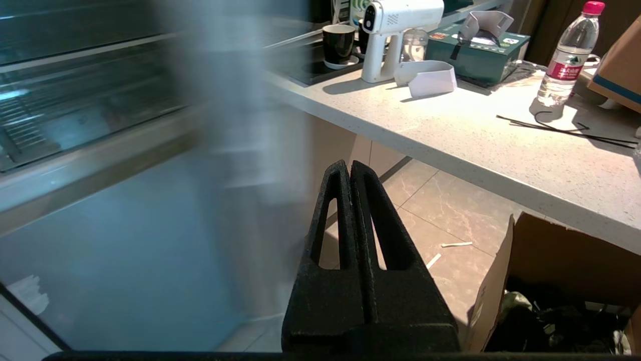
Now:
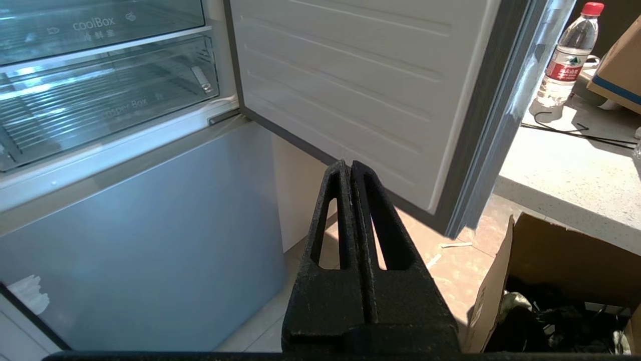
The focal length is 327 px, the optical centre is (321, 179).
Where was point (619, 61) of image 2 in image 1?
[619, 61]
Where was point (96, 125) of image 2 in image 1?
[95, 124]
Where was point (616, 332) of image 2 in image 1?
[616, 331]
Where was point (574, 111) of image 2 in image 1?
[574, 110]
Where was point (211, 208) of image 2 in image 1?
[210, 208]
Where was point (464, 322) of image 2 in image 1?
[465, 321]
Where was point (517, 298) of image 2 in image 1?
[517, 297]
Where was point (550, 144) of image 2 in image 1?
[550, 144]
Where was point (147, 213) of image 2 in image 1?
[147, 213]
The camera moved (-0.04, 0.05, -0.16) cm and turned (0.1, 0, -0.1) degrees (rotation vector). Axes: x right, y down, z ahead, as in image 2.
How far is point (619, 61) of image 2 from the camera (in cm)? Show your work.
Match in image 1: (619, 61)
Lens distortion: small
Corrected for the turn = (619, 61) rotated by (-0.1, 0, 0.1) degrees = (619, 62)
Shift in y = 62 − 61 = 1 px, too small to triangulate
Estimated depth ≈ 60.5 cm
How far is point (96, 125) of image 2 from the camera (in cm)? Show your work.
Match in image 1: (95, 124)
Lens distortion: small
Corrected for the turn = (95, 124) rotated by (-0.1, 0, 0.1) degrees = (95, 124)
Shift in x = 95 − 96 = -1 px, too small to triangulate
Estimated depth ≈ 60.8 cm
